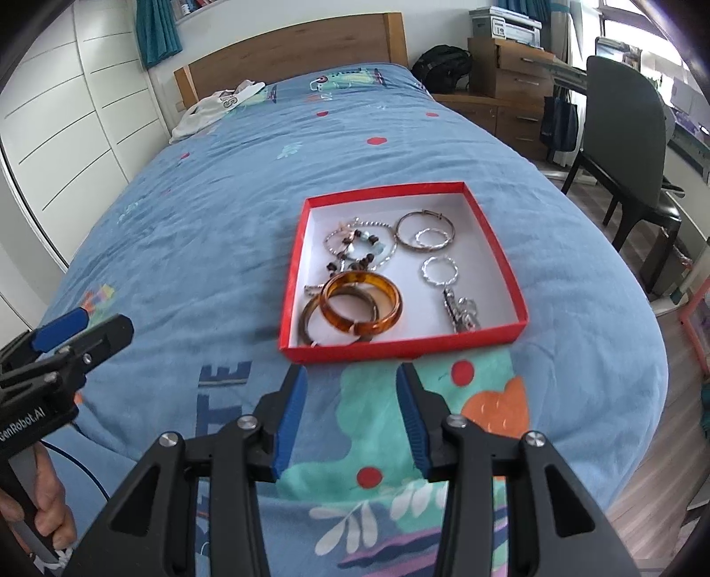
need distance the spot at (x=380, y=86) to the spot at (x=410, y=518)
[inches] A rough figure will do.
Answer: 57
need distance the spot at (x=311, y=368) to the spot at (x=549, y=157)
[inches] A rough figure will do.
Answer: 80
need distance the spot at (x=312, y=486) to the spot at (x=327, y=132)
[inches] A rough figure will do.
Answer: 28
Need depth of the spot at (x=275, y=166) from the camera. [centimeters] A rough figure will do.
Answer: 50
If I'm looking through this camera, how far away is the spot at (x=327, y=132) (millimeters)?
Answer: 604
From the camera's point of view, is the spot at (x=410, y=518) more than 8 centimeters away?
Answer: Yes
